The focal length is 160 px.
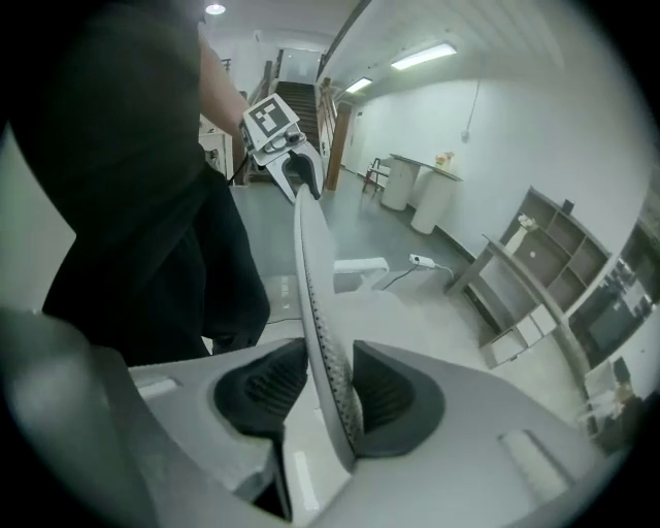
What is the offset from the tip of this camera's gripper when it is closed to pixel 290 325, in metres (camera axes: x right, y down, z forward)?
(-0.264, 0.369, 0.891)

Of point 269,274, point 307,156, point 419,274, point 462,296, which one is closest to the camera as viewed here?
point 307,156

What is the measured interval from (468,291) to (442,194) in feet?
3.79

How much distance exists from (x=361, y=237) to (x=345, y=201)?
938mm

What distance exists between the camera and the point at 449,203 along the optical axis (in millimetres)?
1681

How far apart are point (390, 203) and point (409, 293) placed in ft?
4.81

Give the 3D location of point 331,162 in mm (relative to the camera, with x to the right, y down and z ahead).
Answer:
(20, -1539, 2128)

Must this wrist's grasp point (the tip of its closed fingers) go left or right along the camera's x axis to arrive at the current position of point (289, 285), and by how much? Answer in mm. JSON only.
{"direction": "left", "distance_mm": 257}

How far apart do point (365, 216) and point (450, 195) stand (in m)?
1.04

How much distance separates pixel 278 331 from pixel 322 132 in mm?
3584

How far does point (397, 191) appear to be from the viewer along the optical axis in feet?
6.73

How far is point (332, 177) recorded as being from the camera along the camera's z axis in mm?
2283

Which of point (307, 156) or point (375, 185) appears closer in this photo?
point (307, 156)

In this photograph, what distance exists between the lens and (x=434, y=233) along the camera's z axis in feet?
6.12

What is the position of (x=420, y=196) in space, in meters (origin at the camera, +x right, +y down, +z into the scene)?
(1.411, -1.049, 2.132)

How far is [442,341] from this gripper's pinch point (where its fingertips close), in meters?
1.41

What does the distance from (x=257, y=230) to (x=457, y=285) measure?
1977 millimetres

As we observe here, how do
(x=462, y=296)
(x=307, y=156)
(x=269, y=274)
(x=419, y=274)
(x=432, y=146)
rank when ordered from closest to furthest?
(x=307, y=156), (x=269, y=274), (x=419, y=274), (x=462, y=296), (x=432, y=146)

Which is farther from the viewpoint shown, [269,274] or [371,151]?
[371,151]

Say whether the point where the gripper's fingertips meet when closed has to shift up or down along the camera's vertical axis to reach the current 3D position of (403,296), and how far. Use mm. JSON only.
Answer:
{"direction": "down", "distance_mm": 252}

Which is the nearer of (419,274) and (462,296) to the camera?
(419,274)

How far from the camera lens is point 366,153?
3496 millimetres

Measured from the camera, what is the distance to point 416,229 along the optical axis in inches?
70.02

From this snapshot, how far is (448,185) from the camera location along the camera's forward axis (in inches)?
53.22

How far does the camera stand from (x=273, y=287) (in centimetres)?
95.2

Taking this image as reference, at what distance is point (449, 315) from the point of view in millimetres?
1229

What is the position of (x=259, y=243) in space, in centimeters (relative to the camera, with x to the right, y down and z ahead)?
(-53.1, -14.5, 110.1)
